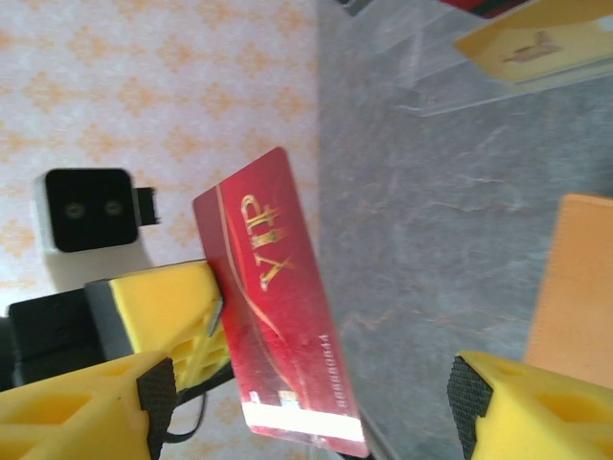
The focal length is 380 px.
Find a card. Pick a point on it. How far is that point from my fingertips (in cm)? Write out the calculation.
Where the fingertips would meet: at (311, 367), depth ≈ 9.3 cm
Card: at (288, 363), depth ≈ 11.4 cm
Forward = object depth - fingertip depth = 11.4 - 9.3 = 2.1 cm
Right of the fingertips ≈ -0.7 cm
Down from the fingertips ≈ 0.6 cm
Total distance = √(forward² + right² + down²) = √(2.1² + (-0.7)² + 0.6²) = 2.3 cm
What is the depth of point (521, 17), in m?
0.179
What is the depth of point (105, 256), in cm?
19.3
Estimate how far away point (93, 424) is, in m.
0.061
